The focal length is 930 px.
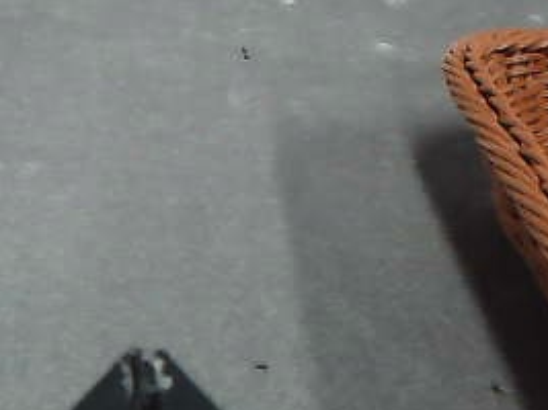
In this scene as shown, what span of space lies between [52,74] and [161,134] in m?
0.083

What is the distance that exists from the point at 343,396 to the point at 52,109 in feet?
0.707

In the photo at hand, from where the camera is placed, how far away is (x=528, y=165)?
0.993ft

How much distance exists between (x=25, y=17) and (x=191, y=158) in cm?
18.7

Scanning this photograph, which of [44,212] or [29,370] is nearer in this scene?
[29,370]

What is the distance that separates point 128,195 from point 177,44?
15.4cm

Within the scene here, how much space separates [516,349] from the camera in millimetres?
317

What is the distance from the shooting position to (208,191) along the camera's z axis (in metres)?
0.383

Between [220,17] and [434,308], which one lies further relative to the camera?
[220,17]

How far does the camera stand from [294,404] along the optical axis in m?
0.287

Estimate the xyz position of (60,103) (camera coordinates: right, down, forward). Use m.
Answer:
(-0.102, -0.049, 0.440)

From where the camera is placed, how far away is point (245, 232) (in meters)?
0.361

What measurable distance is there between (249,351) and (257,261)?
0.162 feet

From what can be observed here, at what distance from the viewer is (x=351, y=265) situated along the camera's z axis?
348mm

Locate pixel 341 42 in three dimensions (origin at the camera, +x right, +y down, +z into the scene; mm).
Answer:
(36, -89, 517)

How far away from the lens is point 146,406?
11.0 centimetres

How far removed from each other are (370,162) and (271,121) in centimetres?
5.3

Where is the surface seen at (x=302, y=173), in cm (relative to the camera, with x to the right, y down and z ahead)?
(1.2, -1.4, 40.0)

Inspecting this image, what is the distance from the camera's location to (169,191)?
0.381 meters

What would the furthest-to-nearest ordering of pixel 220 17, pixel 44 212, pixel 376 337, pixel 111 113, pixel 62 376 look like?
pixel 220 17 > pixel 111 113 > pixel 44 212 > pixel 376 337 > pixel 62 376

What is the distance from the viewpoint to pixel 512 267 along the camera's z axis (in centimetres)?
35.4

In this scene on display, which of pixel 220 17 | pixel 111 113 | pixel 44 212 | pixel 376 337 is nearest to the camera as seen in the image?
pixel 376 337
